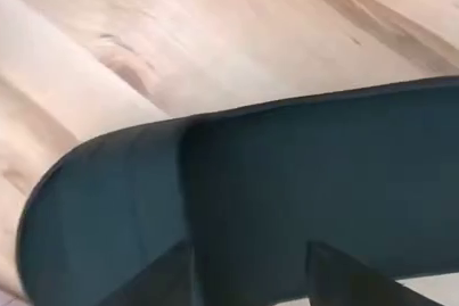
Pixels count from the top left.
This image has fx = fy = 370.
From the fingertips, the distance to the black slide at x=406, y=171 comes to 0.080 m.
